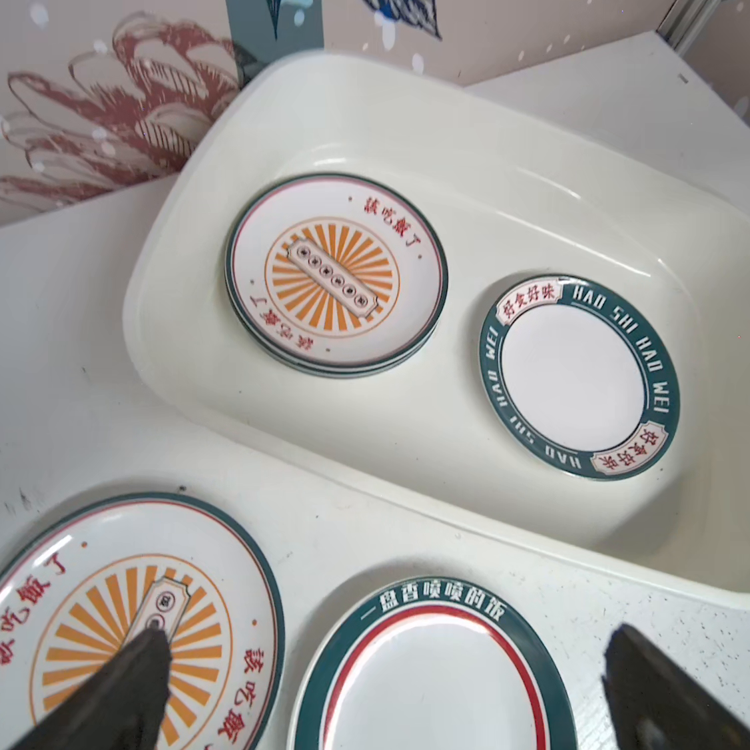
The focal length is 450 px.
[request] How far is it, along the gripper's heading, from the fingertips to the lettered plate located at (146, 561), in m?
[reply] 0.157
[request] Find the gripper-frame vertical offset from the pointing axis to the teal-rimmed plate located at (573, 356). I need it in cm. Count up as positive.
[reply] -6.8
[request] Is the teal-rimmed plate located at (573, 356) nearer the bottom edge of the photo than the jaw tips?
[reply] no
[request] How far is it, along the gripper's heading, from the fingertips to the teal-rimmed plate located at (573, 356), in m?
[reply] 0.309
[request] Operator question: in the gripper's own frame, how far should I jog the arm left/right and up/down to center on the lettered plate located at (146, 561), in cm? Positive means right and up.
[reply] -15.4, -13.9
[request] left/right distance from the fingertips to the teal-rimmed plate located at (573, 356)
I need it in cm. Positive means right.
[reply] 17.2
